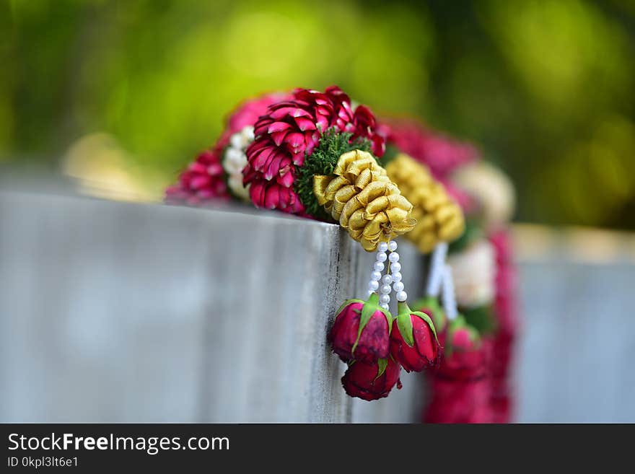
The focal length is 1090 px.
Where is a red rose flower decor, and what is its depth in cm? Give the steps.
Pixel: (382, 332)
Endpoints: (374, 399), (393, 240)
Size in pixels = √((393 - 374)² + (399 - 240)²) = 160 px
Physical size ≈ 7.1 cm
Depth = focal length · physical size / size in pixels = 1090 · 7.1 / 160 = 48.4 cm
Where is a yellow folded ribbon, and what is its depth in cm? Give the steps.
Pixel: (364, 200)
Endpoints: (333, 169), (400, 234)
Size in pixels = √((400 - 333)² + (234 - 169)²) = 93 px
Physical size ≈ 4.2 cm
Depth = focal length · physical size / size in pixels = 1090 · 4.2 / 93 = 49.2 cm
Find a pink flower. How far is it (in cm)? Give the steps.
Pixel: (299, 142)
Endpoints: (250, 188), (348, 97)
Size in pixels = √((348 - 250)² + (188 - 97)²) = 134 px
Physical size ≈ 6.3 cm
Depth = focal length · physical size / size in pixels = 1090 · 6.3 / 134 = 51.2 cm
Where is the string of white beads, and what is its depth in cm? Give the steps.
Pixel: (389, 276)
Endpoints: (386, 242), (387, 309)
Size in pixels = √((387 - 386)² + (309 - 242)²) = 67 px
Physical size ≈ 3.1 cm
Depth = focal length · physical size / size in pixels = 1090 · 3.1 / 67 = 50.4 cm
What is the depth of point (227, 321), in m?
0.53
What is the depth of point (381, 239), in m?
0.50
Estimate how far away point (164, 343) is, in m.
0.51
